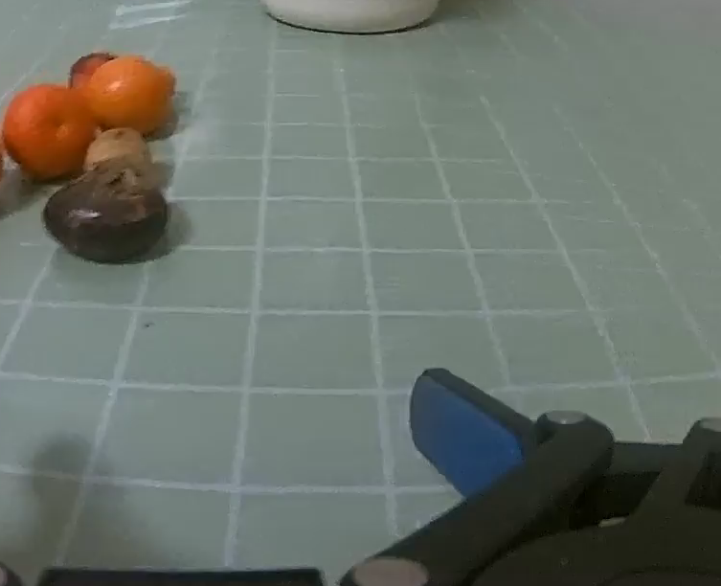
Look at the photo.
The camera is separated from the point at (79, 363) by 0.196 m.
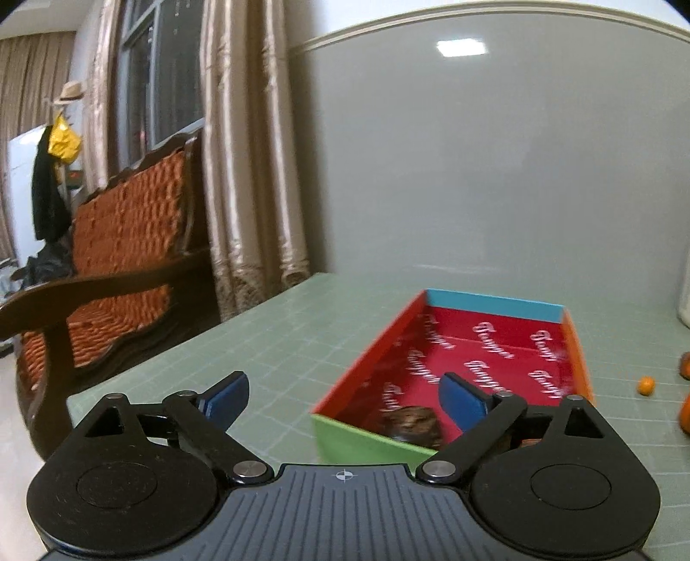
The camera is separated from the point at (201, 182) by 0.711 m.
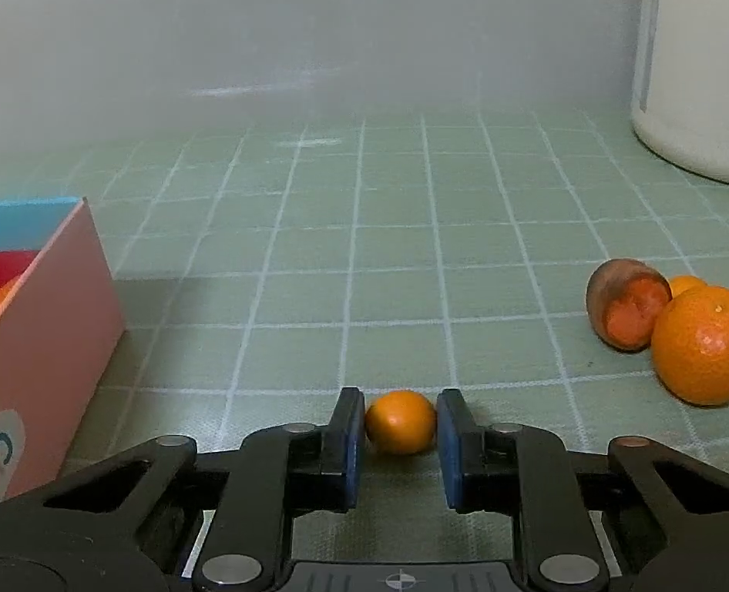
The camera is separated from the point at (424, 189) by 0.290 m.
